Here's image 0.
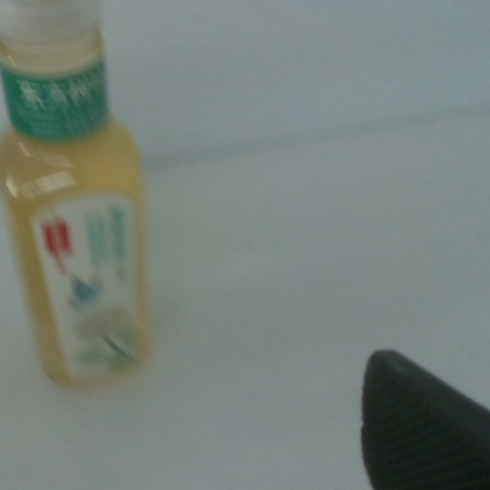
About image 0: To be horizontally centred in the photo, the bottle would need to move right.
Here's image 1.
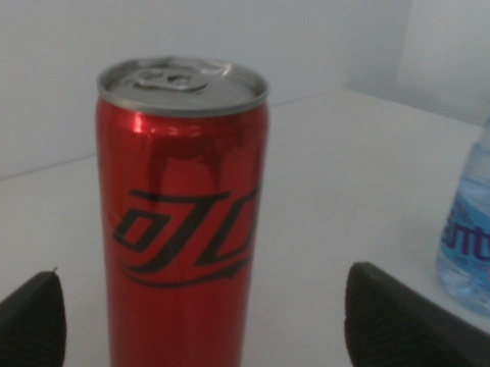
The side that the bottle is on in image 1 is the right.
